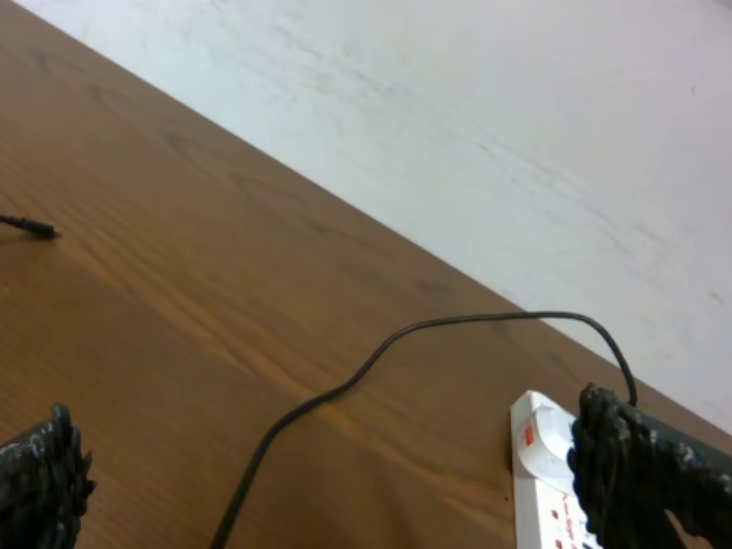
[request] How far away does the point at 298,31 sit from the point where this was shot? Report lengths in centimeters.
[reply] Approx. 56.5 cm
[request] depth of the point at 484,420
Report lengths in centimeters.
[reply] Approx. 41.7 cm
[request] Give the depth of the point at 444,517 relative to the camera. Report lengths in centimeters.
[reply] Approx. 31.7 cm
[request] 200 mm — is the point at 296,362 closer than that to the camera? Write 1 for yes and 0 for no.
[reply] 0
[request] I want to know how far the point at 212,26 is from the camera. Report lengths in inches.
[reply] Approx. 23.0 in
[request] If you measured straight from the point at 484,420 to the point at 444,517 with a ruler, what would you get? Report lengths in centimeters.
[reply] Approx. 11.6 cm
